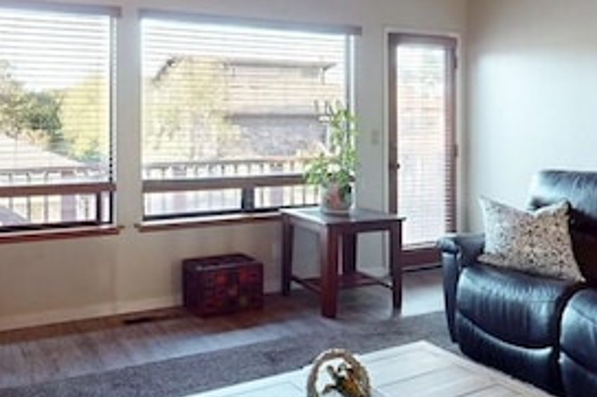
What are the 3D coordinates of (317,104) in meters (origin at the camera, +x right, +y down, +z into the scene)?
(0.13, -0.74, 4.85)

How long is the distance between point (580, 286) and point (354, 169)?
200 cm

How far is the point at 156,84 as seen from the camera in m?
4.16

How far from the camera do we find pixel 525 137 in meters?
5.11

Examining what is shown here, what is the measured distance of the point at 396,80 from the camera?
5.17m

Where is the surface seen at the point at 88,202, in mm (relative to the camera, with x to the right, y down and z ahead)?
(-1374, 19, 4059)

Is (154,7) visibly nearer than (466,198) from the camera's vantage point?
Yes

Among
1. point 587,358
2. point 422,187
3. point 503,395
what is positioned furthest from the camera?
point 422,187

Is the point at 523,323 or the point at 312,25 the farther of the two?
the point at 312,25

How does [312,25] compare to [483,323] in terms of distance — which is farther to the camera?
[312,25]

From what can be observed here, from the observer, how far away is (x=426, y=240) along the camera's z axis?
5559 mm

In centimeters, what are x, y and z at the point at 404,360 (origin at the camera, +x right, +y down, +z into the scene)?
(36, 56, 240)

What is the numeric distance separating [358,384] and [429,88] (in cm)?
387

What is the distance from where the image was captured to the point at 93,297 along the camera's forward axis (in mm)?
4062

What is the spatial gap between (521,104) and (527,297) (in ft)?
7.71

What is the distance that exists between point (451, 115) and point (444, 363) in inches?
138

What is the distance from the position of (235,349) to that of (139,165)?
1359 mm

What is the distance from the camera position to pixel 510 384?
223 centimetres

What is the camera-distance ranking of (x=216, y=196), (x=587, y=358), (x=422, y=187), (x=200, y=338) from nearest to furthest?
1. (x=587, y=358)
2. (x=200, y=338)
3. (x=216, y=196)
4. (x=422, y=187)

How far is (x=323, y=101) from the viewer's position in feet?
15.9

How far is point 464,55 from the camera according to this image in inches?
216

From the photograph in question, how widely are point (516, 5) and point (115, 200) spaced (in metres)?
3.42

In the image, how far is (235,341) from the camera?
148 inches
